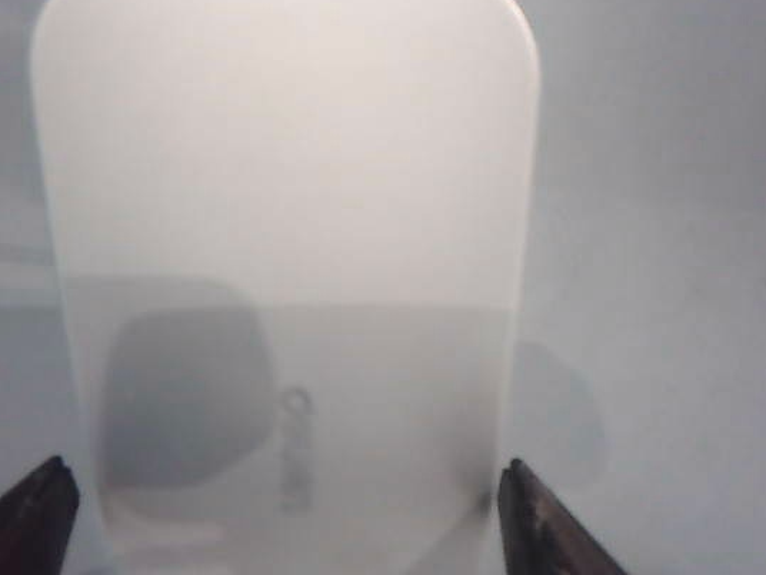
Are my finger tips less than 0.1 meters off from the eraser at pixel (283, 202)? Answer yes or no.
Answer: yes
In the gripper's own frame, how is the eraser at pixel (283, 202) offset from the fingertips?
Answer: 0.001 meters left, 0.037 meters up, 0.018 meters forward
